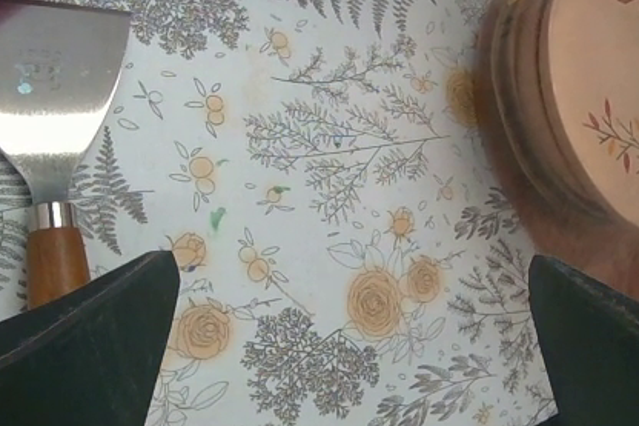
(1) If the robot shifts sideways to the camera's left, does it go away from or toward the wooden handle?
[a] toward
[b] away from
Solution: a
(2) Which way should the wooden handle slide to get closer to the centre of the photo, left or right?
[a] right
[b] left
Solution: a
